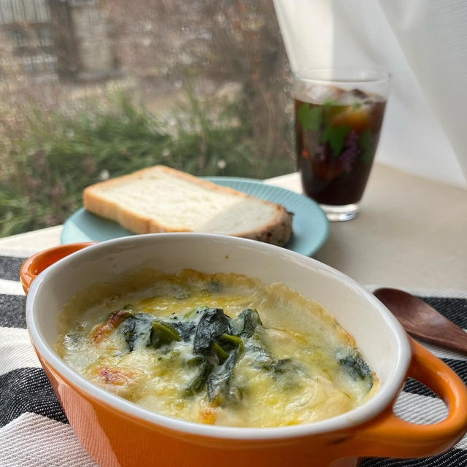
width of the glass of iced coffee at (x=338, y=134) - 6.4 cm
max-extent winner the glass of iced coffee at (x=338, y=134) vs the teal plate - The teal plate
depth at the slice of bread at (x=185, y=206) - 66.1 cm
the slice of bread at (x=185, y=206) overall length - 15.8 cm
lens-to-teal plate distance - 67.0 cm
